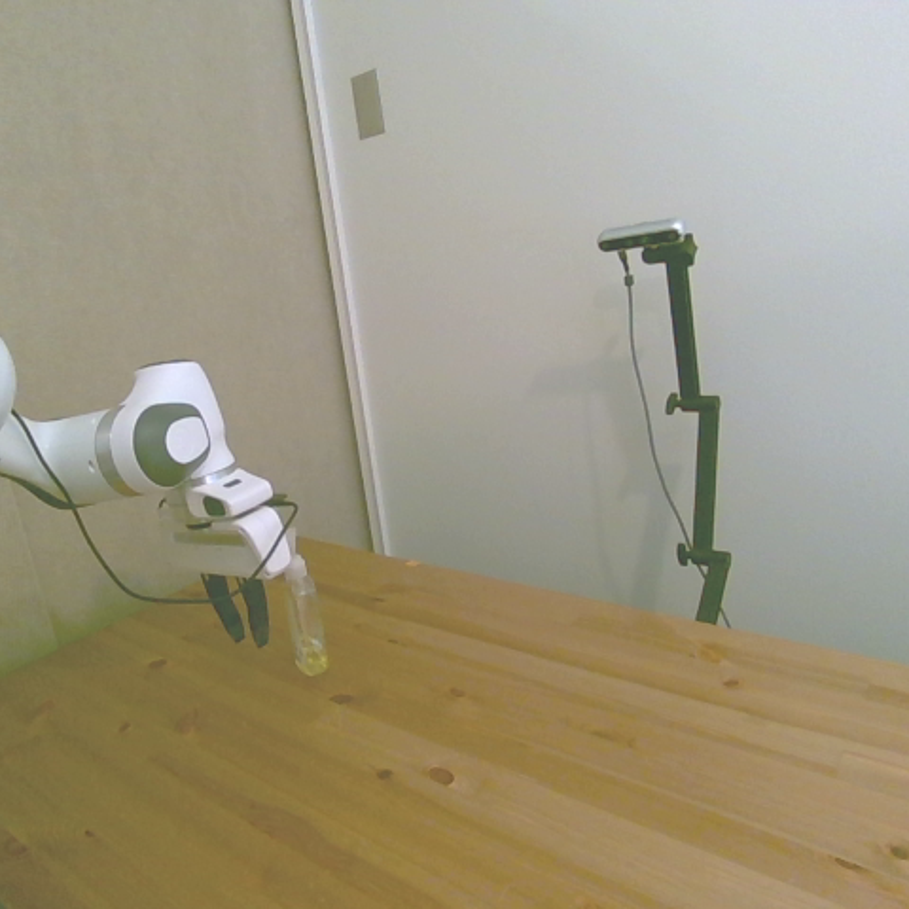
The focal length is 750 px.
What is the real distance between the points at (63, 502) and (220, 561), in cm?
18.3
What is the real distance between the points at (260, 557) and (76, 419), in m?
0.24
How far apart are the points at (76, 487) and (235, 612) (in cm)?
26.6
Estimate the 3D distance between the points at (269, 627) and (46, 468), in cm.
31.3
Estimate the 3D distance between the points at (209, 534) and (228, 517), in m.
0.07
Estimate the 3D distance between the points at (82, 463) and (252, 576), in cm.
22.9
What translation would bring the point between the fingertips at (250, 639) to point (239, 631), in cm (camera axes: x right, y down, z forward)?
-1.8, -0.5, 1.6
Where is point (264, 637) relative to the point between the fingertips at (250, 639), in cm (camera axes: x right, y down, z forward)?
2.1, -0.9, -2.5
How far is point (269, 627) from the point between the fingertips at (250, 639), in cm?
3.8
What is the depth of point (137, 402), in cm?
75.7
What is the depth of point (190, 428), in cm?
77.3
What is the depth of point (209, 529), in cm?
86.3
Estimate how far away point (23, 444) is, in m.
0.73
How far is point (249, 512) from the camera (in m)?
0.82
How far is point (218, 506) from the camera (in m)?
0.81
